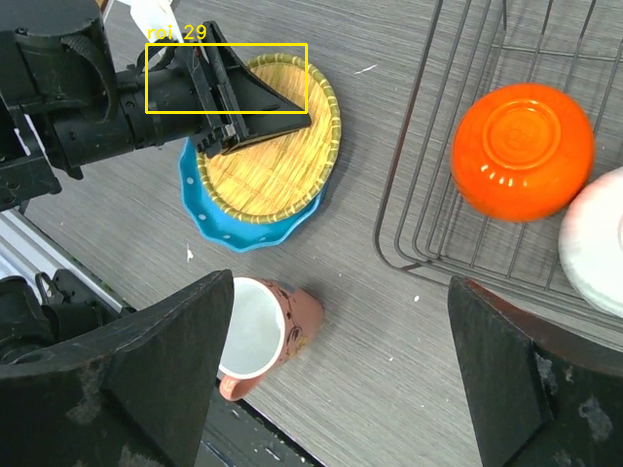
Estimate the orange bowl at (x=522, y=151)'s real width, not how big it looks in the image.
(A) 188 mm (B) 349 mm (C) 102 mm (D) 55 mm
(C) 102 mm
